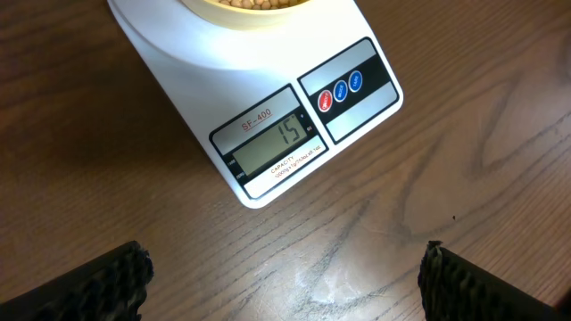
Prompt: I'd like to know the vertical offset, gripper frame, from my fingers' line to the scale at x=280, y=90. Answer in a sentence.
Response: Shift 2.7 cm up to line up.

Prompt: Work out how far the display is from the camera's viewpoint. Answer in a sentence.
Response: It's about 20.3 cm away.

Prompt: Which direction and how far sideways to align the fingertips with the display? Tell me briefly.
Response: 0.2 cm left or so.

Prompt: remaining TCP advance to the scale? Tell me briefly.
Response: Approximately 13.1 cm.

